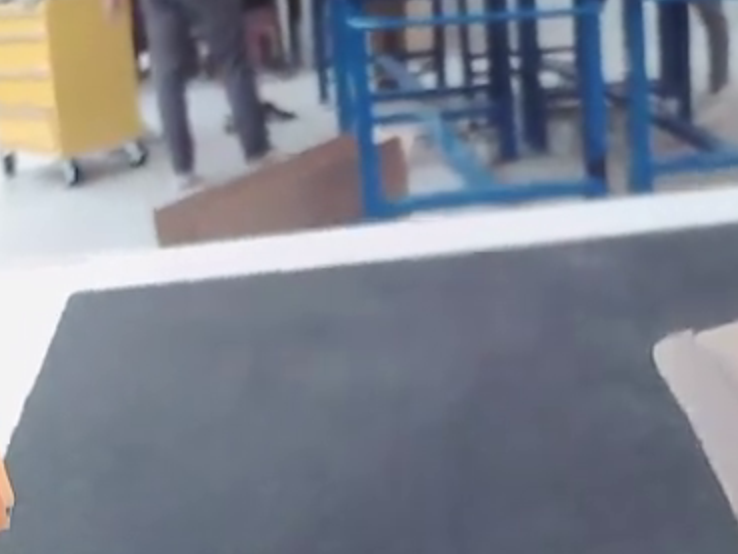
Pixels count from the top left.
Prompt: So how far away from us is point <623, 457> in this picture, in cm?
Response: Close to 61.9 centimetres.

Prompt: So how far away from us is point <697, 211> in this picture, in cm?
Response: Close to 106.8 centimetres.

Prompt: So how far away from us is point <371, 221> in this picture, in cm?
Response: Close to 320.1 centimetres.

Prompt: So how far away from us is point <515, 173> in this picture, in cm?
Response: Close to 392.7 centimetres.

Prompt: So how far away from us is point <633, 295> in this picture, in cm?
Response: Close to 86.3 centimetres.

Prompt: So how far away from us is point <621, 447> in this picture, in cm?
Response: Close to 63.2 centimetres.

